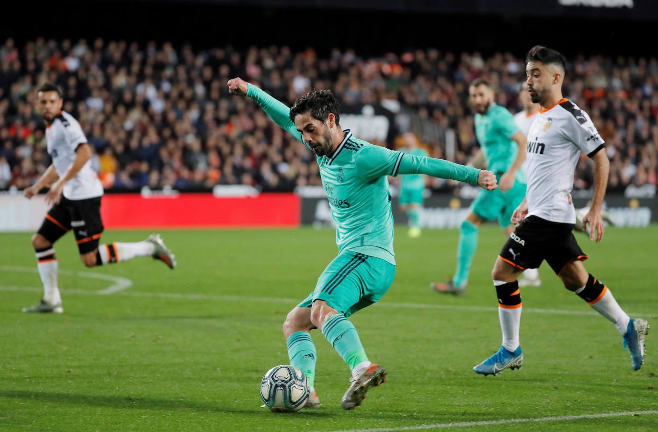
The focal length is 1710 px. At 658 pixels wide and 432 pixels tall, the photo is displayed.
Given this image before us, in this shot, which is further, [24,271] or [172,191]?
[172,191]

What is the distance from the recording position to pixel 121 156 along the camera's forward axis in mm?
46625

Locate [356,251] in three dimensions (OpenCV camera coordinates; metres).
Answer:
(0.16, 0.21, 9.85)

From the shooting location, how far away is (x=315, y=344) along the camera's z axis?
14.4 metres

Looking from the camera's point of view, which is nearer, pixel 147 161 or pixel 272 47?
pixel 147 161

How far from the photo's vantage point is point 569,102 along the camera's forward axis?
12.0 meters

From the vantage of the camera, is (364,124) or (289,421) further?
(364,124)

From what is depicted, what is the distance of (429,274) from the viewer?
25156 millimetres

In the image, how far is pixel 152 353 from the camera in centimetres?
1346

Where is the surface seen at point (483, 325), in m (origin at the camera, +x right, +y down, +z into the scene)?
(1.47, 1.04, 16.28)

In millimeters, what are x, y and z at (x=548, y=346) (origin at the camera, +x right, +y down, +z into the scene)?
(1820, 1080, 14211)

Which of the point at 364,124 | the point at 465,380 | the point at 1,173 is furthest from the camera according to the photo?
the point at 364,124

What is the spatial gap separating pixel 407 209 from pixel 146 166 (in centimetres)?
728

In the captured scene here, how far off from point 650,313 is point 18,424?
9.94 m

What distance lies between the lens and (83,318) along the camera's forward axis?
56.0 feet

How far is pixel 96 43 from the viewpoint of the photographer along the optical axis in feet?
171

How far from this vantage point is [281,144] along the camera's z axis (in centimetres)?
5294

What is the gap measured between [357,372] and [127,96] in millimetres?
41800

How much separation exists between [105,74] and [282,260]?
2309 cm

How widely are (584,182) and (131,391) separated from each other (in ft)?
144

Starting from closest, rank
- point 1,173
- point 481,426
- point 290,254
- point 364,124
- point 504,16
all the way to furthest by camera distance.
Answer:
point 481,426 → point 290,254 → point 1,173 → point 364,124 → point 504,16

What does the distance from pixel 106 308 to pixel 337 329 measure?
31.9ft

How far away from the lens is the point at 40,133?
4569 cm
